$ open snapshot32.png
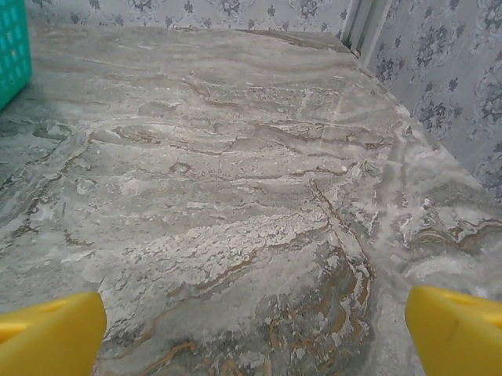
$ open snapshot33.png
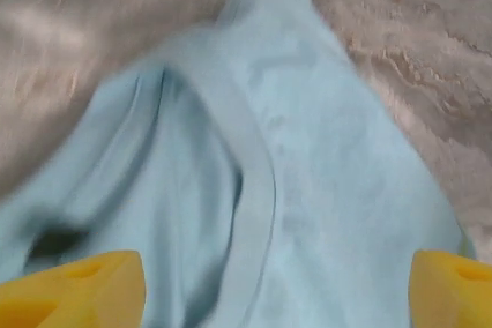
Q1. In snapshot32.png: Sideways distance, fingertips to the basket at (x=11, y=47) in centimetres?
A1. 19 cm to the left.

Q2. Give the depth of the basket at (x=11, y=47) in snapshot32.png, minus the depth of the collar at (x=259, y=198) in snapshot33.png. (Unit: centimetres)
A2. 4 cm.

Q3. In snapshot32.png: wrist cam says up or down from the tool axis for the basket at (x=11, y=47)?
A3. Up.

